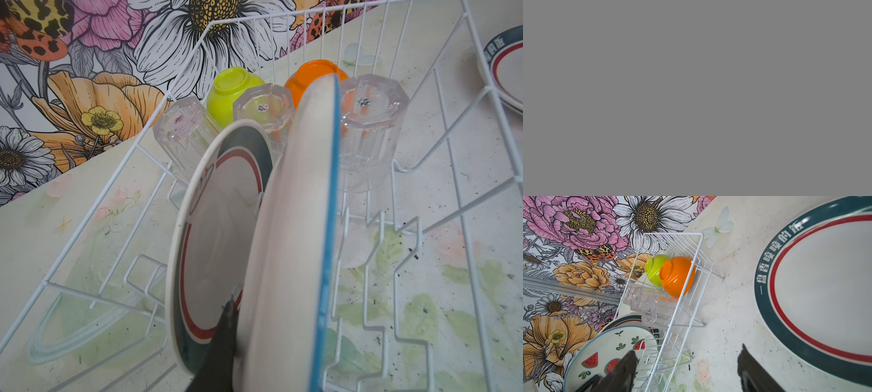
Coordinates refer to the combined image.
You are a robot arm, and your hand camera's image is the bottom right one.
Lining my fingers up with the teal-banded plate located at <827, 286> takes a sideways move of 182 mm to the right.
